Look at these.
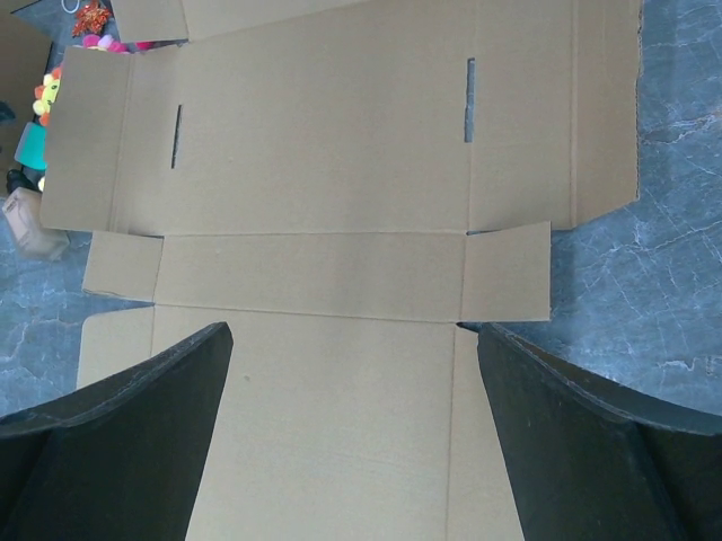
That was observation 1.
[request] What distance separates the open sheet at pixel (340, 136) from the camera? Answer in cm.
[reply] 32.8
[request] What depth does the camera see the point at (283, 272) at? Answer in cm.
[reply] 33.2
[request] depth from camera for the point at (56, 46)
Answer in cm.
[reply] 47.6
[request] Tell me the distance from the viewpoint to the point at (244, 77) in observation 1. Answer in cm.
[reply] 37.1
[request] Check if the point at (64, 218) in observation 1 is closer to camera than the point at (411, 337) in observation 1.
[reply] no
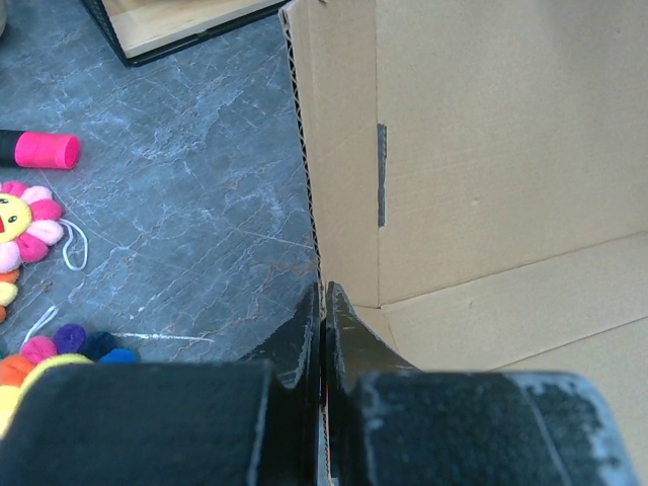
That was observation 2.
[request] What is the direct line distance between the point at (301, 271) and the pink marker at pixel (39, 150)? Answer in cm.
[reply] 19.7
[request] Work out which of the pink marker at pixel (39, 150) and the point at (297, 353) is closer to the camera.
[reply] point at (297, 353)
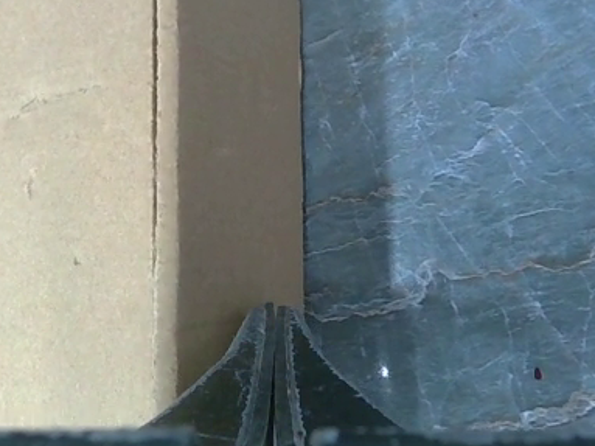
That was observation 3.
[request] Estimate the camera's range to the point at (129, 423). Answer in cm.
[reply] 12.7
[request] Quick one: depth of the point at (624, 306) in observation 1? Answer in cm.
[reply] 24.6
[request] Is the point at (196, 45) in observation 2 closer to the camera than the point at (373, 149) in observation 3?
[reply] no
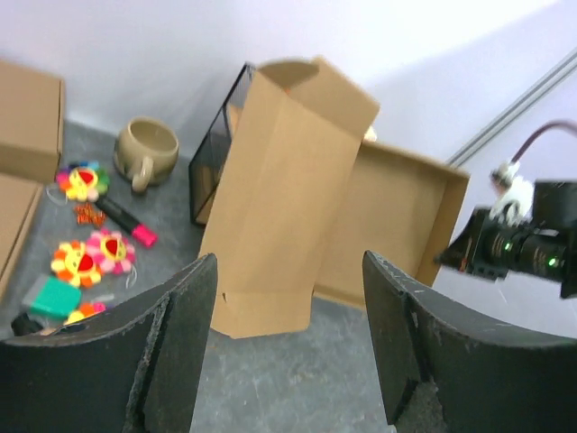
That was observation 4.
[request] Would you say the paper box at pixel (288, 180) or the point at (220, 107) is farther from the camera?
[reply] point at (220, 107)
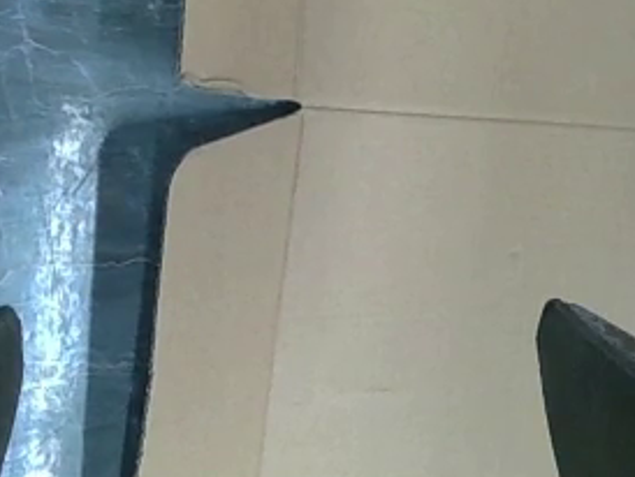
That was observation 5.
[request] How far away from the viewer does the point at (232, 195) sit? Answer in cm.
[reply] 27.1
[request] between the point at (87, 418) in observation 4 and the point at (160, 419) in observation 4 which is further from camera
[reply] point at (160, 419) in observation 4
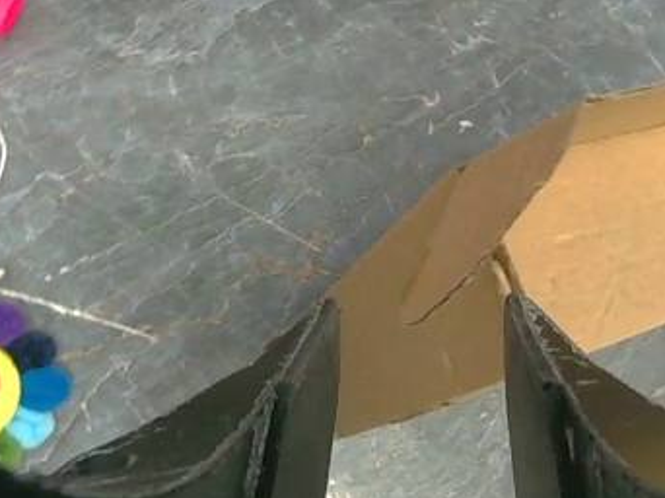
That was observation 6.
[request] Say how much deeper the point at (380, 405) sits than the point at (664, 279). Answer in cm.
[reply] 7.9
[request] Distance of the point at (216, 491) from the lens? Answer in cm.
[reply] 6.8
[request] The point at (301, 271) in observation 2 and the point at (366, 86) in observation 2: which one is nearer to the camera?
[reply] point at (366, 86) in observation 2
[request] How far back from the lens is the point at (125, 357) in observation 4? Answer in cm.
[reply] 7.1
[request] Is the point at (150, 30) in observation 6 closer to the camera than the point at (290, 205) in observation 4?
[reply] yes
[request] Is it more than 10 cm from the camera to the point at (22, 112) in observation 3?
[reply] yes
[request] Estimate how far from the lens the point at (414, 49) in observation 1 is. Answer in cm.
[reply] 31.5
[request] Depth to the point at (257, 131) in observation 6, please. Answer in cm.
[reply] 40.1
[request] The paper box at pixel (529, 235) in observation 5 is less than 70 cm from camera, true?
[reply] yes
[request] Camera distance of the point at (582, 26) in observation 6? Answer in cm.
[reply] 49.2
